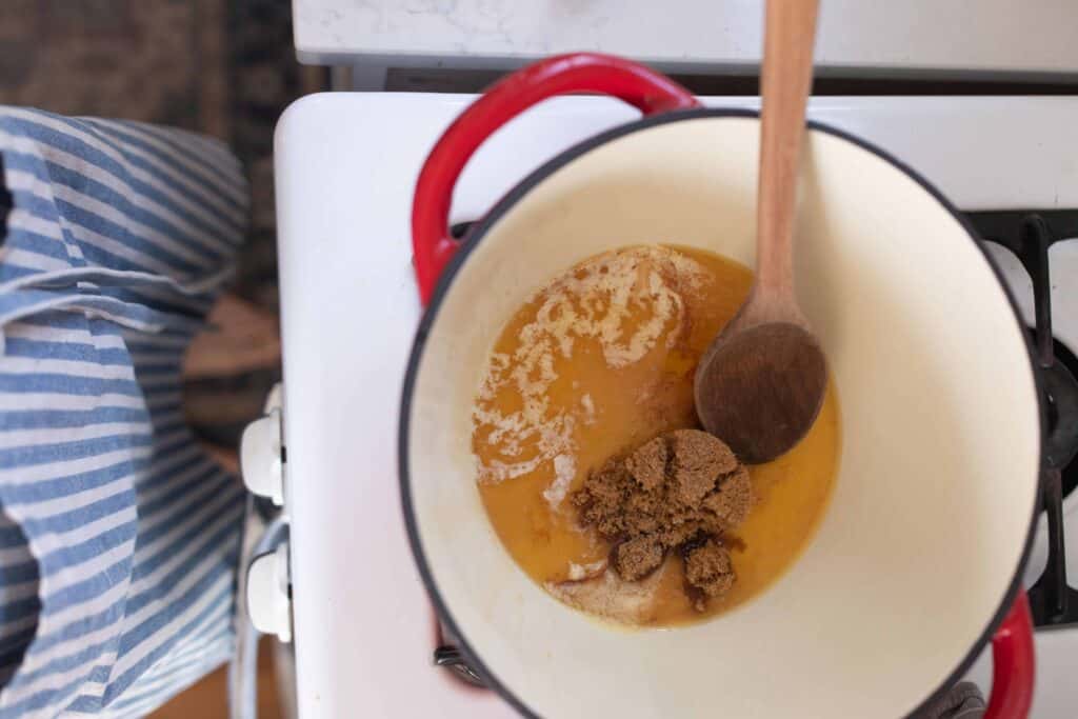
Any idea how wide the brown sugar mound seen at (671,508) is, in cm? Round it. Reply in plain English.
Looks like 8 centimeters.
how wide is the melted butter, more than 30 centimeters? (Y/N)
N
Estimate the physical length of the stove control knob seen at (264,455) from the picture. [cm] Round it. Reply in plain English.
Around 5 centimeters long.
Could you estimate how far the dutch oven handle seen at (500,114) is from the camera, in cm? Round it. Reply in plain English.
45 centimeters.
